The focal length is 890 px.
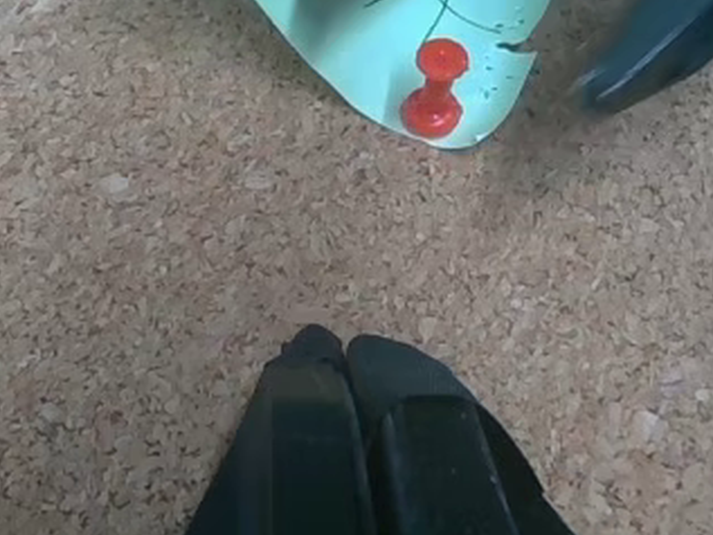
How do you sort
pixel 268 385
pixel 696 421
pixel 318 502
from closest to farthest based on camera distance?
pixel 318 502 → pixel 268 385 → pixel 696 421

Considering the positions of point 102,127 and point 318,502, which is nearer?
point 318,502

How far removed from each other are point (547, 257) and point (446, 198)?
15mm

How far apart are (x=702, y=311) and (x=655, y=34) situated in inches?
1.55

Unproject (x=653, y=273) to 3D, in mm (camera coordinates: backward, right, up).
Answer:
(-120, 38, -1)

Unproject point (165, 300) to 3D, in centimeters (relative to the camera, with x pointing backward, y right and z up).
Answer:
(-10.8, -2.4, -0.4)

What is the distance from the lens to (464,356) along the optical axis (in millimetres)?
110

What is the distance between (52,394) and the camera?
3.92 inches

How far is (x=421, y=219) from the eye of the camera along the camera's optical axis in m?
0.119

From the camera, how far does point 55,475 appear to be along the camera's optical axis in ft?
0.311

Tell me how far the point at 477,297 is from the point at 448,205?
0.014 metres

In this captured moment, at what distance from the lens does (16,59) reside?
0.405 ft

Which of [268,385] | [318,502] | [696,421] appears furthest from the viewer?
[696,421]

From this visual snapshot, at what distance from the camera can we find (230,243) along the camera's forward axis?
113mm

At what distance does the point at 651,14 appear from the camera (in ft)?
0.317

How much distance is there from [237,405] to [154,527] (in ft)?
0.055

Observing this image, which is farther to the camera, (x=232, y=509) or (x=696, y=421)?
(x=696, y=421)

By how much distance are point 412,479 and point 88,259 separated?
0.188 ft

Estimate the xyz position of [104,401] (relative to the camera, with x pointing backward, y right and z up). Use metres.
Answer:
(-0.100, -0.029, -0.015)

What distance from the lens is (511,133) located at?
129 mm

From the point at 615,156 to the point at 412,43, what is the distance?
0.033m

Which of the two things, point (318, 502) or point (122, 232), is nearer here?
point (318, 502)

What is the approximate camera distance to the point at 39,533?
0.092 meters
